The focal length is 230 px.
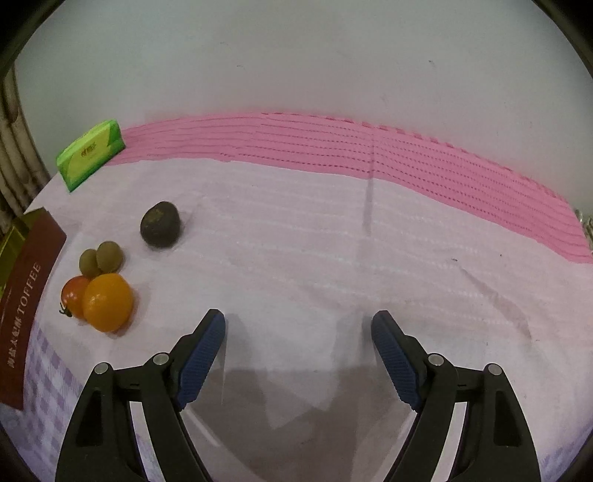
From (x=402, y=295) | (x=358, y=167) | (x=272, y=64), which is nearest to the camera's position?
(x=402, y=295)

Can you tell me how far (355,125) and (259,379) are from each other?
317 mm

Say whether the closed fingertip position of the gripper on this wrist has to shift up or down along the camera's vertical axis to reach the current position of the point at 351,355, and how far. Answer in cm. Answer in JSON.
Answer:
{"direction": "down", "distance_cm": 1.8}

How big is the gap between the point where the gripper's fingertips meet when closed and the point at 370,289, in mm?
46

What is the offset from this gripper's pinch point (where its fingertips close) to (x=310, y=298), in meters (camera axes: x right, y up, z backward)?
(0.007, 0.010, -0.002)

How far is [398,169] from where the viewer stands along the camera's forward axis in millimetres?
213

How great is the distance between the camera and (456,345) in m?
0.108

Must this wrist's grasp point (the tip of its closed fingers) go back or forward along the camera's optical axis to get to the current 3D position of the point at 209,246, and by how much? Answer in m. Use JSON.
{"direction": "forward", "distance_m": 0.026}

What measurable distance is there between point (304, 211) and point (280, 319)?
8.7cm

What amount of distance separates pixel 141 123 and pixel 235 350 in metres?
0.508

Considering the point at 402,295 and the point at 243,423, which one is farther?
the point at 402,295

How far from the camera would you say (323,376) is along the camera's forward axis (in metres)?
0.104

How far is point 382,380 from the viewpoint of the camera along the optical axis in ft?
0.328

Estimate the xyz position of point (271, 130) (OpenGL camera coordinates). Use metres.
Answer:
(-0.034, 0.159, -0.265)

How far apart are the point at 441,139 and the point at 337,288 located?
0.298 metres

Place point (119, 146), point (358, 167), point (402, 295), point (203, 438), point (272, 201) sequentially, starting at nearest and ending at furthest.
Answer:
1. point (203, 438)
2. point (402, 295)
3. point (272, 201)
4. point (358, 167)
5. point (119, 146)

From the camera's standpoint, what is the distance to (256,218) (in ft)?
0.558

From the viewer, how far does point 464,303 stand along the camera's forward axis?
0.123 m

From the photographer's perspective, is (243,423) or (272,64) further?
(272,64)

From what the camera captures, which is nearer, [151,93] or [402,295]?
[402,295]

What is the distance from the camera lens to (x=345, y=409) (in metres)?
0.092

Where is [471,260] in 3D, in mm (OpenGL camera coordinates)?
(140, -6, -145)

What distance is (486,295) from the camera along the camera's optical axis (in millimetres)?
126

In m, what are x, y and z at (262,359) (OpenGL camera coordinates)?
(-0.018, -0.056, -0.109)

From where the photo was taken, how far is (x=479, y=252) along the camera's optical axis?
15.0 cm

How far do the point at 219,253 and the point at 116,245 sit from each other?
9.0cm

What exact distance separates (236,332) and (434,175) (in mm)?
247
